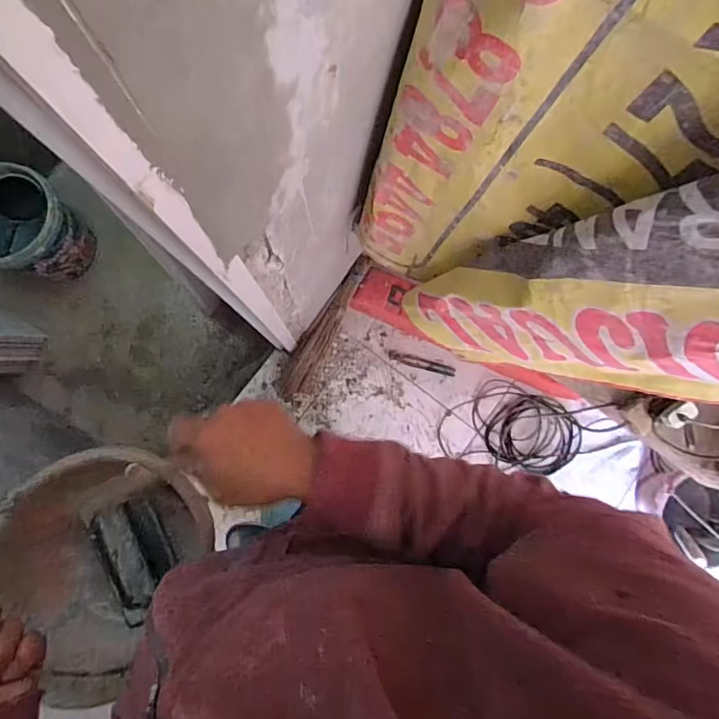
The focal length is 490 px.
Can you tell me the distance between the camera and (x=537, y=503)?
0.341 m

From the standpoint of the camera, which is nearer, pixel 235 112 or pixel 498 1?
pixel 235 112

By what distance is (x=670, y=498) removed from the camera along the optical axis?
1.506 meters

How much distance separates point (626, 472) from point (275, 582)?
160.6cm

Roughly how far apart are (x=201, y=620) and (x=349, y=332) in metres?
1.347

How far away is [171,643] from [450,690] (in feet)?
0.705

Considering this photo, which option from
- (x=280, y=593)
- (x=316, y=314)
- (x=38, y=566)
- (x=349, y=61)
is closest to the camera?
(x=280, y=593)

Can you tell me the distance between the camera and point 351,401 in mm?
1632

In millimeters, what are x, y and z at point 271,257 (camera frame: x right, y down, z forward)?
(-134, -156, 718)

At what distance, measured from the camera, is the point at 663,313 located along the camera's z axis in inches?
23.61

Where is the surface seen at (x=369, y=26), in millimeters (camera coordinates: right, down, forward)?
(9, -324, 452)

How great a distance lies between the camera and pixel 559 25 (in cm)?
41.7

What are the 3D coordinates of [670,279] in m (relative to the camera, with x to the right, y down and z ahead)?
(0.337, -0.089, 0.546)

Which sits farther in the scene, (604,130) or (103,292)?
(103,292)

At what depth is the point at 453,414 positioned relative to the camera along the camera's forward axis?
1.655m

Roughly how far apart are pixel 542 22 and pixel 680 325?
380 millimetres

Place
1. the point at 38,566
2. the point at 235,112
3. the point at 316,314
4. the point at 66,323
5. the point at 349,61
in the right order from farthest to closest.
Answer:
the point at 66,323, the point at 316,314, the point at 38,566, the point at 349,61, the point at 235,112

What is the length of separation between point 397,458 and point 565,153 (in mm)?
403

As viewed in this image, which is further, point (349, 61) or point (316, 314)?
point (316, 314)

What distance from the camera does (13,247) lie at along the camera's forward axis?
1434 mm

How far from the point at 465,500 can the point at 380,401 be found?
50.92 inches

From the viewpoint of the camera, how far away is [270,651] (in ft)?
0.891

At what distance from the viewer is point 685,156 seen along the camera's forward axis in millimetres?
485
